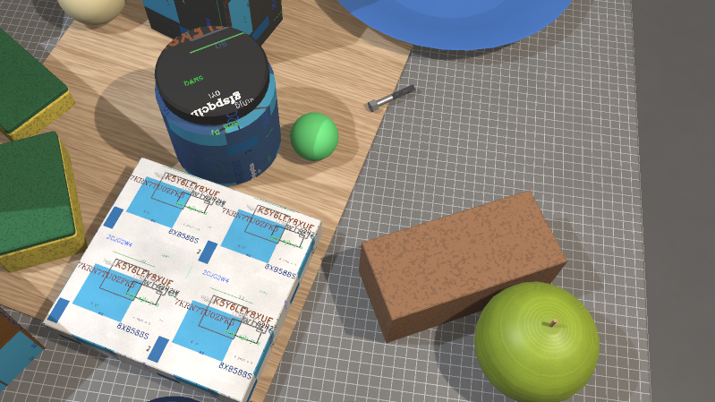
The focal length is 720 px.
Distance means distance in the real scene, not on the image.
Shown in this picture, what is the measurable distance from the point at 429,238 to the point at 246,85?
0.17 meters

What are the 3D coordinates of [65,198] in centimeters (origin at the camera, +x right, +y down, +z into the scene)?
(-21.9, -0.2, 53.9)

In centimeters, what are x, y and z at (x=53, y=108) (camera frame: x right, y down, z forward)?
(-25.4, -7.7, 60.1)

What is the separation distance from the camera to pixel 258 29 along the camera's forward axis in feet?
2.09

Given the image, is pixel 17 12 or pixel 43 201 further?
pixel 17 12

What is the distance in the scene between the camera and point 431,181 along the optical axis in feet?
1.98

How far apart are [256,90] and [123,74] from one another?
7.46 inches

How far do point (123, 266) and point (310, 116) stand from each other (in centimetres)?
18.4

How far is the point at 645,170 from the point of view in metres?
1.38

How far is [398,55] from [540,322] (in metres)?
0.30

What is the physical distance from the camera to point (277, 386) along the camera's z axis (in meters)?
0.52

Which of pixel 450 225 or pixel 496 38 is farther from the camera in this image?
pixel 496 38

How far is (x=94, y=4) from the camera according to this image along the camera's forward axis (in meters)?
0.62

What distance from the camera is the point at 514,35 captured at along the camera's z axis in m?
0.65

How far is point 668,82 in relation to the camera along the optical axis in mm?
1481

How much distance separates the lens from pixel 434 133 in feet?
2.05
